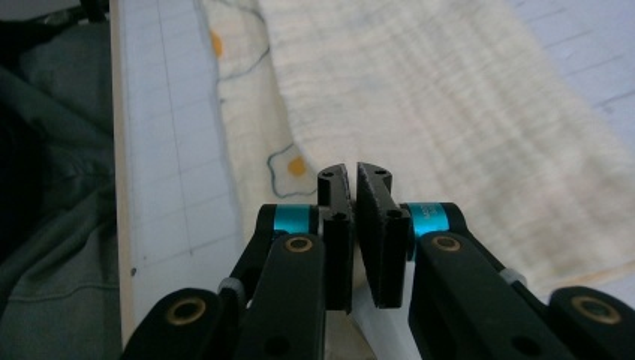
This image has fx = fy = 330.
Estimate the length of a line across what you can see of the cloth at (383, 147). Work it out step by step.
Physical size ~ 17.0 cm
Endpoints: (229, 147), (623, 147)
Apparent size = 623 - 229 = 394 px
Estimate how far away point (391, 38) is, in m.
0.178
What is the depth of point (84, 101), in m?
0.306
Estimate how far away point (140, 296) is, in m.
0.128
